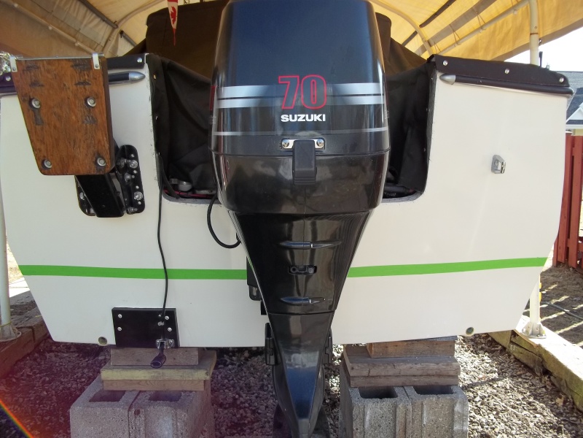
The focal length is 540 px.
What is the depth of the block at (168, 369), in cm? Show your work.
Endpoints: (103, 367), (214, 366)
Actual size: about 42.8 cm
Size in pixels = sqrt((214 - 103)^2 + (367 - 366)^2) = 111 px
Depth = focal length * actual size / size in pixels = 540 * 42.8 / 111 = 208.2 cm
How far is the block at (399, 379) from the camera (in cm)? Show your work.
Endpoints: (343, 372), (456, 385)
Actual size: about 43.8 cm
Size in pixels = sqrt((456 - 343)^2 + (385 - 372)^2) = 114 px
Depth = focal length * actual size / size in pixels = 540 * 43.8 / 114 = 207.5 cm
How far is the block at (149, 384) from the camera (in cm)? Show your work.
Endpoints: (103, 385), (208, 385)
Actual size: about 40.5 cm
Size in pixels = 208 - 103 = 105 px
Depth = focal length * actual size / size in pixels = 540 * 40.5 / 105 = 208.3 cm
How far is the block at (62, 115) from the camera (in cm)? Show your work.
Endpoints: (62, 58), (62, 175)
Actual size: about 33.7 cm
Size in pixels = 175 - 58 = 117 px
Depth = focal length * actual size / size in pixels = 540 * 33.7 / 117 = 155.5 cm
